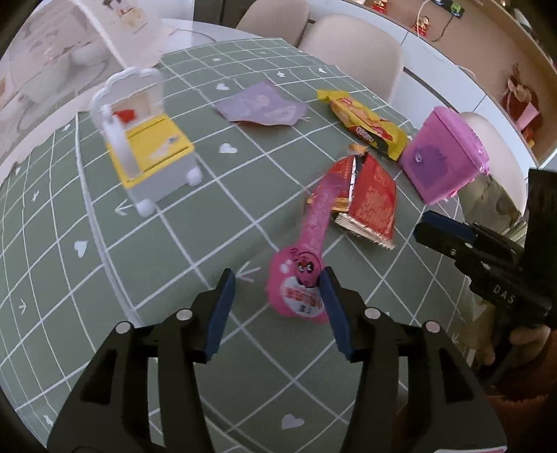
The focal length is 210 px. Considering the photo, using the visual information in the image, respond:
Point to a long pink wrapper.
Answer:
(306,271)

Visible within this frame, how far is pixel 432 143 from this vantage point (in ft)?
0.54

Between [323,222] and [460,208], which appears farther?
[460,208]

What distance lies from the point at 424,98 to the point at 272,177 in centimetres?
95.8

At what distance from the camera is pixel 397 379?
0.04m

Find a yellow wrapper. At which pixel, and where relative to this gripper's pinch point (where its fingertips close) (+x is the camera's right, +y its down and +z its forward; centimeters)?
(365,122), offset (10.2, -14.9, 8.0)

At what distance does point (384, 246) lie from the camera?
5.79 inches

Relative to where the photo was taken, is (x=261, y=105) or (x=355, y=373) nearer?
(x=355, y=373)

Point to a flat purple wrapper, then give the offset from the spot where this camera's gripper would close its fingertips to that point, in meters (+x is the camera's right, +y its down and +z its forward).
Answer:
(261, 106), offset (-0.016, -0.160, 0.076)

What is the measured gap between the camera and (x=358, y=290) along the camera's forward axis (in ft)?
0.46

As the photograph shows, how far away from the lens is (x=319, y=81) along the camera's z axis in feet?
0.90

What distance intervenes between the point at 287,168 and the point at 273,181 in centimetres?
1.9

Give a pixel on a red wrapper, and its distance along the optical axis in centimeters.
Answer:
(373,198), 15.2 centimeters

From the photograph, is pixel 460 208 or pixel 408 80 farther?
pixel 408 80

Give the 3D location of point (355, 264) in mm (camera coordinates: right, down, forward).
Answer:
(58, 31, 148)

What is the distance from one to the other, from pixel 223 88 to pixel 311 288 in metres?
0.23

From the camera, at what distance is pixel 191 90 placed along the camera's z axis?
20.3 centimetres

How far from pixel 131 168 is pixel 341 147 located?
18.7 cm

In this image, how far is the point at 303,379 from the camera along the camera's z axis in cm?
10.6

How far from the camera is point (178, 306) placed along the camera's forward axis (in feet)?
0.36

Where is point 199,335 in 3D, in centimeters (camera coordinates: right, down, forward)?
(-2.8, 4.2, 6.7)
